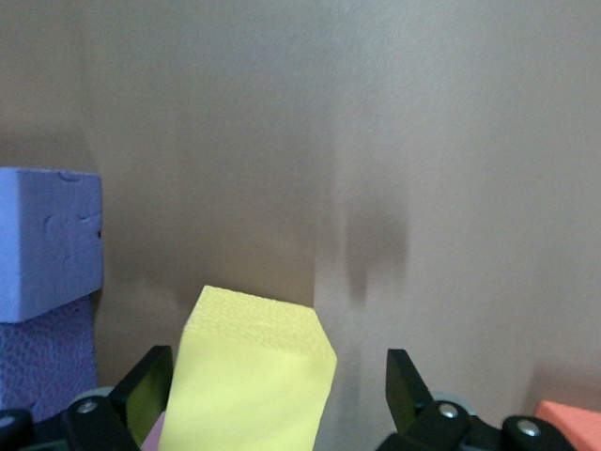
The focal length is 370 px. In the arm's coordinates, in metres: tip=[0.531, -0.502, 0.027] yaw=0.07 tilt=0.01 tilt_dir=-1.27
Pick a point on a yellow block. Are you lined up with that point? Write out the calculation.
Yellow block: at (254, 376)
Spot straight below the gripper: (280, 367)
Error right in the image ≈ -0.007 m
Error up in the image ≈ 0.014 m, after correcting for the viewing angle (in raw pixels, the point is below the landing spot)
Image right, in the arm's axes = (cos(yaw), sin(yaw)) = (cos(0.07), sin(0.07)) = (0.998, 0.070)
Image up, in the arm's axes = (-sin(yaw), cos(yaw)) = (-0.070, 0.998)
Move = error right × image right + error up × image up = -0.007 × (0.998, 0.070) + 0.014 × (-0.070, 0.998) = (-0.008, 0.013) m
New position = tip + move = (0.531, -0.502) + (-0.008, 0.013) = (0.523, -0.489) m
Length of the move = √((-0.008)² + 0.013²) = 0.015 m
Lined up (within 0.02 m)? 0.015 < 0.02, so yes
